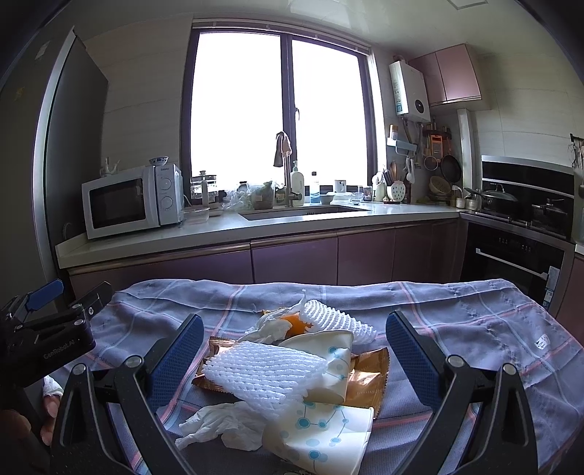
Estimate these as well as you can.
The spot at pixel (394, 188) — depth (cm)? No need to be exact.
152cm

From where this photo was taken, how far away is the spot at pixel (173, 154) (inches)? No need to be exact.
40in

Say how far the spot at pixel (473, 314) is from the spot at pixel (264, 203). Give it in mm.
1085mm

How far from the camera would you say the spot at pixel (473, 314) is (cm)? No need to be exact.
30cm

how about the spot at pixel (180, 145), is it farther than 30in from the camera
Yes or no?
yes

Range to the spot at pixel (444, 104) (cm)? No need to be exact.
129cm

